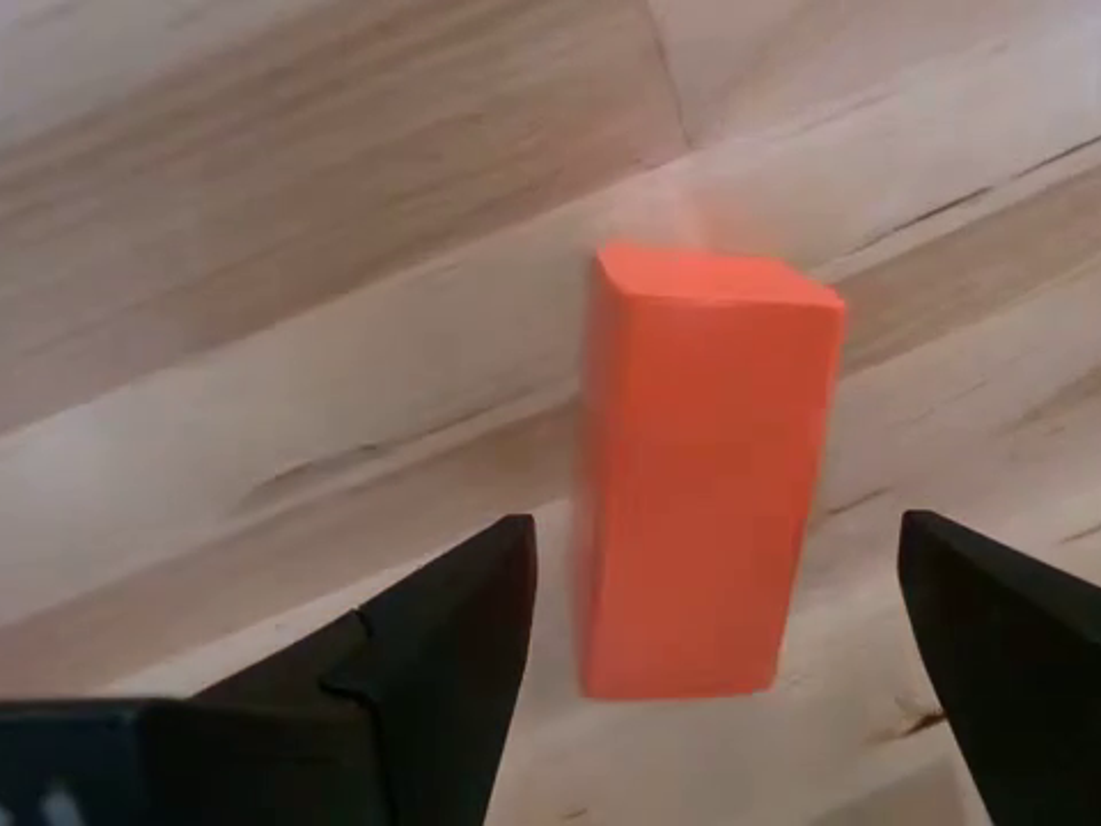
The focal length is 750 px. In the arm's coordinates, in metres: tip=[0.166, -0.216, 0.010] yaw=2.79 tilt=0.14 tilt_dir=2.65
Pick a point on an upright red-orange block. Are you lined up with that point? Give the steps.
Upright red-orange block: at (698, 469)
Spot straight below the gripper: (730, 540)
Offset right in the picture ≈ -0.006 m
Offset up in the picture ≈ 0.014 m
Picture right, in the arm's axes = (cos(yaw), sin(yaw)) = (cos(2.79), sin(2.79)) = (-0.939, 0.344)
Picture up, in the arm's axes = (-sin(yaw), cos(yaw)) = (-0.344, -0.939)
Move = offset right * picture right + offset up * picture up = -0.006 * (-0.939, 0.344) + 0.014 * (-0.344, -0.939) = (0.001, -0.015) m
New position = tip + move = (0.166, -0.216) + (0.001, -0.015) = (0.167, -0.231) m
Distance to move = sqrt(0.001^2 + (-0.015)^2) = 0.015 m
Lined up (within 0.02 m)? 0.015 < 0.02, so yes
